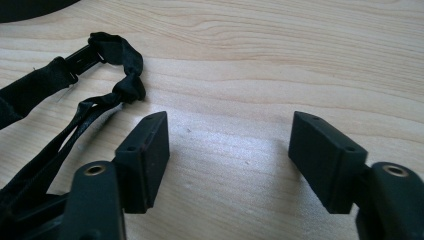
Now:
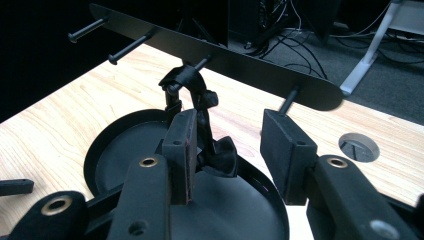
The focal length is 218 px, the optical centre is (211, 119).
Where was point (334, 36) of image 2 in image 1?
out of view
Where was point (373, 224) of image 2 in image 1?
on the gripper
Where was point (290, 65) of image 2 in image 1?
out of view
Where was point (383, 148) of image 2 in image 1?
out of view
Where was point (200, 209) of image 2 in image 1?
out of view
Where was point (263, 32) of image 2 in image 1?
out of view
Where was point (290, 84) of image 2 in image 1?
moved
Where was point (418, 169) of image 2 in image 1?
out of view
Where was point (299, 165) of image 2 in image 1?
on the gripper
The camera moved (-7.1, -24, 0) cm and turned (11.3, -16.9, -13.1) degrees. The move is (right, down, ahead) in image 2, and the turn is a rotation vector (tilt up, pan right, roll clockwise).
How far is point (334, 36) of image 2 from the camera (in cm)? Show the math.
In image 1: out of view, so can't triangulate
Depth ~ 165.2 cm
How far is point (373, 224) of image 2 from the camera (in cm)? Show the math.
In image 1: it moves with the camera, so can't triangulate
Depth ~ 4.7 cm
